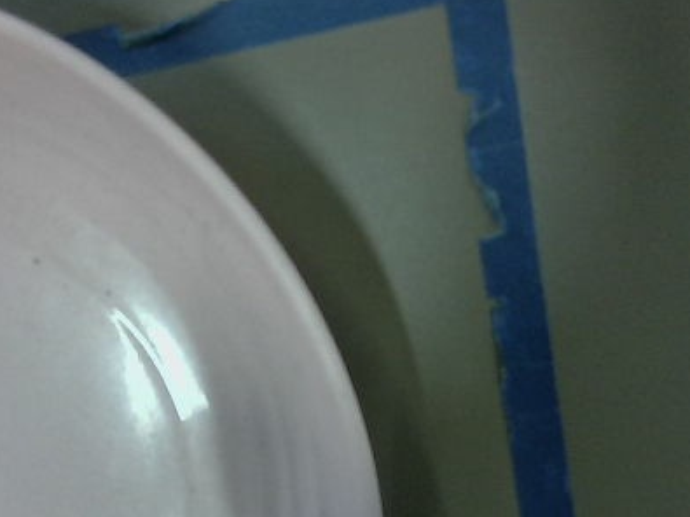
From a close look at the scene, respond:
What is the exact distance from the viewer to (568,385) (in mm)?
153

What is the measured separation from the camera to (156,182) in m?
0.143

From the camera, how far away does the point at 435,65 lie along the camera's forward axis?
0.147 meters

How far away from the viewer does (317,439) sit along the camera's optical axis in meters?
0.146

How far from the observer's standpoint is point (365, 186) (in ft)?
0.495

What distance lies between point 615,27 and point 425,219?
4.5 cm

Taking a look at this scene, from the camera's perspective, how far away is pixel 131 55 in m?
0.151

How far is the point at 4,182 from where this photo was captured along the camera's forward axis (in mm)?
151

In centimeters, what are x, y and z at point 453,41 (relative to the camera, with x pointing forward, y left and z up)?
(14.6, -1.9, 3.8)

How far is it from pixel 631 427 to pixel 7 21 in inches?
5.16

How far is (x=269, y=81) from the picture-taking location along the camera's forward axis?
150 mm

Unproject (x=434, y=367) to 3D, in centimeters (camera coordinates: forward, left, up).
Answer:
(15.4, -1.7, -2.1)

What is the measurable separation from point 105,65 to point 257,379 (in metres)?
0.066

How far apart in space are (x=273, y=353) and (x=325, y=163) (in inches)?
1.43

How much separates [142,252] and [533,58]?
3.05 inches

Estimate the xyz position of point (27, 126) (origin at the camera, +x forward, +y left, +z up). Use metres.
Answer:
(0.145, 0.058, 0.024)

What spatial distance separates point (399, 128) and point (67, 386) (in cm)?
8.0

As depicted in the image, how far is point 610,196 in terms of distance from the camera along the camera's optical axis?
0.147 m
